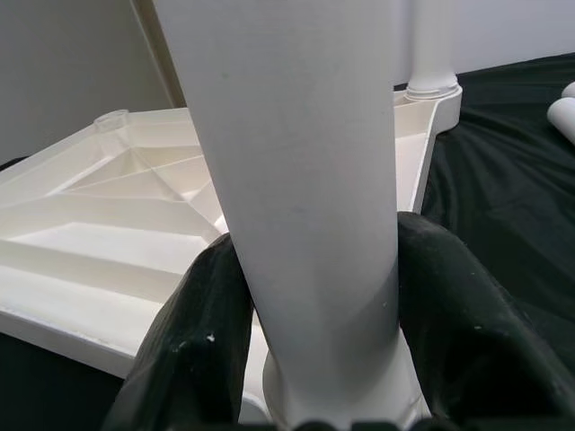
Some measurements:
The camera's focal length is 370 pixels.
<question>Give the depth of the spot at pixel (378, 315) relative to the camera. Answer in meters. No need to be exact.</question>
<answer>0.07 metres</answer>
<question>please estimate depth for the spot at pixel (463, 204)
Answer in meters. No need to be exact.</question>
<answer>0.24 metres</answer>
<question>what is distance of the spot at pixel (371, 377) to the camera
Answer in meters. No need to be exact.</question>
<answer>0.08 metres</answer>
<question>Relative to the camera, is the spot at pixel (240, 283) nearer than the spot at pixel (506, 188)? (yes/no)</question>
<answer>yes</answer>
